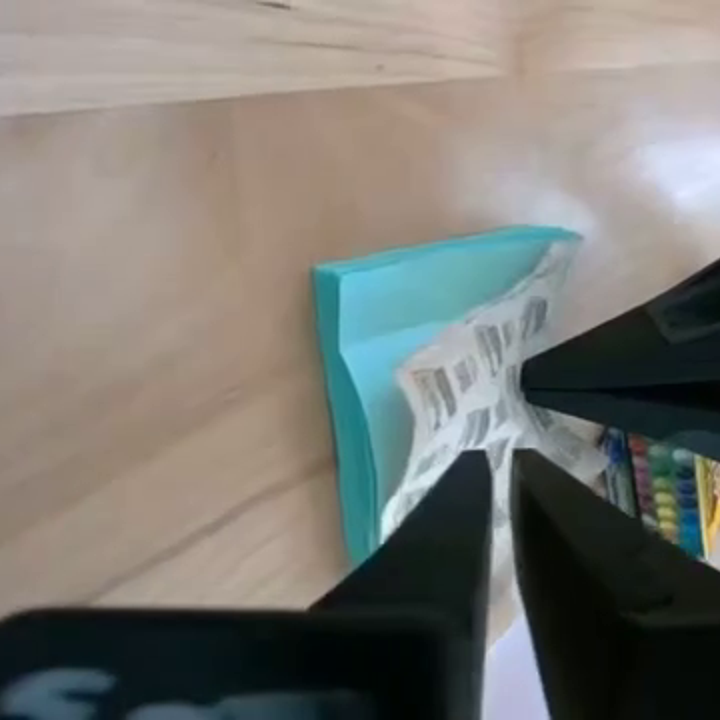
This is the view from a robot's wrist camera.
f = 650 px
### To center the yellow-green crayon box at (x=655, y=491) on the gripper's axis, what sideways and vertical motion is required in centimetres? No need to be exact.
right 7 cm and down 7 cm

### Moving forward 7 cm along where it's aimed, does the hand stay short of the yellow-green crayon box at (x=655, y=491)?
yes

